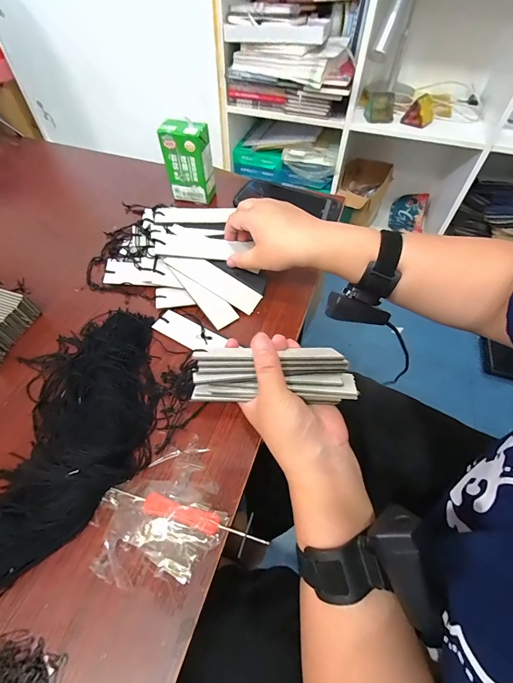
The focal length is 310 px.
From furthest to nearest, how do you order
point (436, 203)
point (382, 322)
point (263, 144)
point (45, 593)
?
point (436, 203), point (263, 144), point (382, 322), point (45, 593)

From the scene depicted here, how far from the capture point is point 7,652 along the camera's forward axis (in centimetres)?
21.6

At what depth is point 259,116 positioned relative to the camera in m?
1.204

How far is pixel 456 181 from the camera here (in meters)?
1.582

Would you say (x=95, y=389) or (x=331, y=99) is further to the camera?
(x=331, y=99)

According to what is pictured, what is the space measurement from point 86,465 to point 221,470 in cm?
11.2

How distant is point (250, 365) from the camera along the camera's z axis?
257 millimetres

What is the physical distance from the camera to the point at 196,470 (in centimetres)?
28.4

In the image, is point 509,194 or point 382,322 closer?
point 382,322

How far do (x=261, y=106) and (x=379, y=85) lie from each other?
59.8 centimetres

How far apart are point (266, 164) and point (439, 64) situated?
2.642 feet

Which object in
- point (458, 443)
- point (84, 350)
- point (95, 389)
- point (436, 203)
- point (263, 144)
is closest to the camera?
point (95, 389)

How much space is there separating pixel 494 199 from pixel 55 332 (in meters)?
1.770

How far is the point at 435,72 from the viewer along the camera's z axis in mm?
1328

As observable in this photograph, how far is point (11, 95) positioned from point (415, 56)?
6.070 feet

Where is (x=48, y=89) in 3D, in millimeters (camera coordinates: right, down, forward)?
(-932, -1130, 1410)

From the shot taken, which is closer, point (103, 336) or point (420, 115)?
point (103, 336)

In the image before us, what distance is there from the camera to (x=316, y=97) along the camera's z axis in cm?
107.8

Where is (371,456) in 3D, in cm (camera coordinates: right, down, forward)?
(15.9, 15.9, 43.4)

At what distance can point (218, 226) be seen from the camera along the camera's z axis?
424 mm

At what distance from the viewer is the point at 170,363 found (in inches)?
13.66

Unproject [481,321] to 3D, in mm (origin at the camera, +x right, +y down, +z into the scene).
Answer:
(230, -20, 322)

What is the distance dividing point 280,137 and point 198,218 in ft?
3.802
